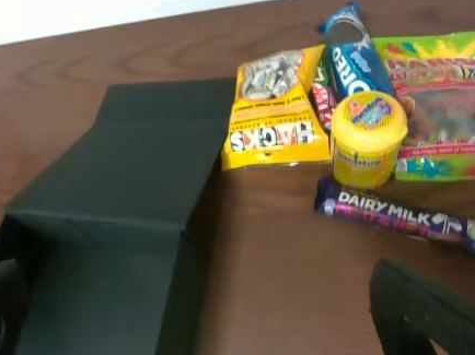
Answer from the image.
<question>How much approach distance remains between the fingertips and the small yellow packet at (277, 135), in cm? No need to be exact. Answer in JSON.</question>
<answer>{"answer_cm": 27}</answer>
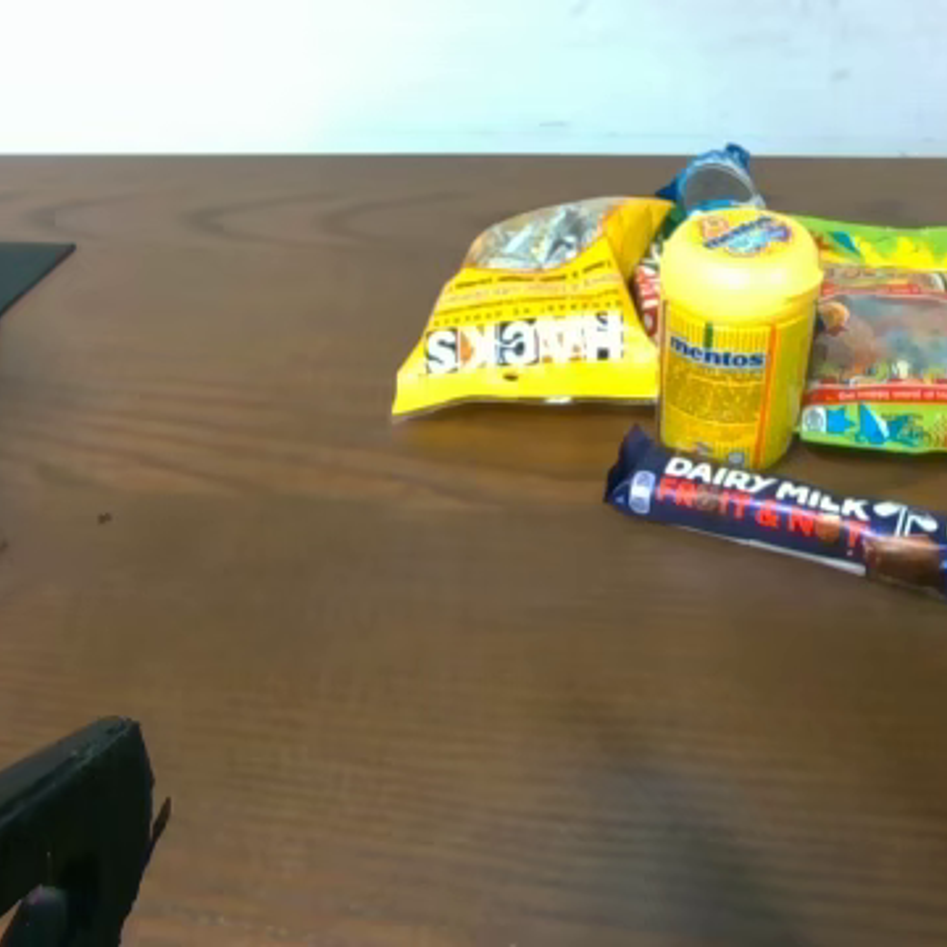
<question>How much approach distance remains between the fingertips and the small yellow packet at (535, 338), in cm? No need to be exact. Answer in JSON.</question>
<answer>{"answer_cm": 28}</answer>
